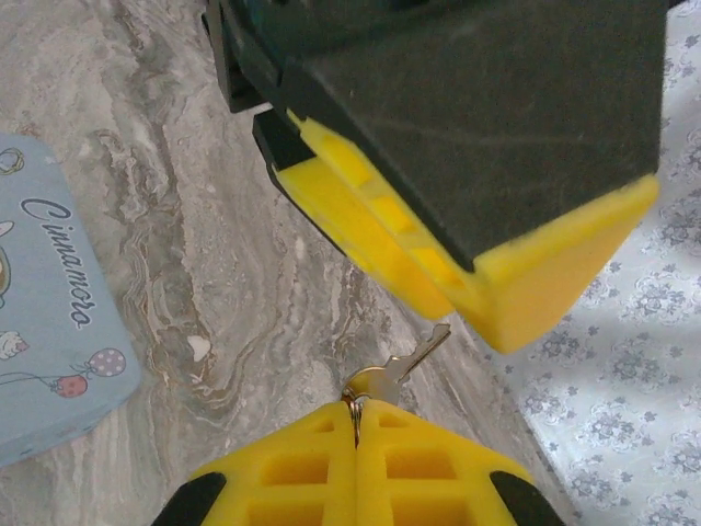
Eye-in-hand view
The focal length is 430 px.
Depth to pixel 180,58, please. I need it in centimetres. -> Approximately 53 centimetres.
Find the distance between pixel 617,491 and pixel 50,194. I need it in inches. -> Approximately 25 inches.
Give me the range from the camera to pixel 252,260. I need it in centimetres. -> Approximately 43 centimetres.
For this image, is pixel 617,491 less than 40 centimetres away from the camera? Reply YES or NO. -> NO.
